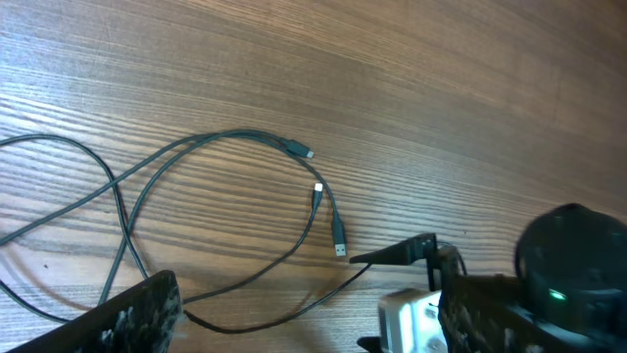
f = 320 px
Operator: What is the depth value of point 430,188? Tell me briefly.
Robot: 41.2 cm.
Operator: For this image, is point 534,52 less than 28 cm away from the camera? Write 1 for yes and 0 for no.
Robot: 0
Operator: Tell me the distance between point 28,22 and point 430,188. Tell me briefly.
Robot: approx 43.9 cm
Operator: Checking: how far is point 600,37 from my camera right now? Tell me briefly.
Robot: Depth: 55.4 cm.
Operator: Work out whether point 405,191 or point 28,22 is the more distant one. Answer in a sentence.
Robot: That's point 405,191.
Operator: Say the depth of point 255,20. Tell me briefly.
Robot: Maybe 32.9 cm.
